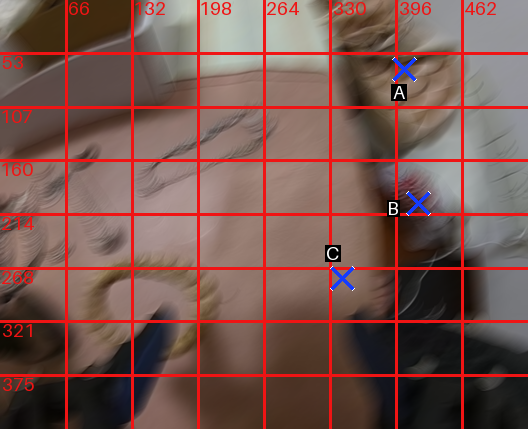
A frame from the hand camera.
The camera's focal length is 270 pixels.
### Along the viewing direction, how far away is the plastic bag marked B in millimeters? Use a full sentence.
From the look of it, the plastic bag marked B is 469 mm from the camera.

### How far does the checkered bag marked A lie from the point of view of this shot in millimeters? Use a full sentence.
The camera is separated from the checkered bag marked A by 505 mm.

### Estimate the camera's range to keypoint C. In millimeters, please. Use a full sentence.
The z-distance from the camera to keypoint C is 158 mm.

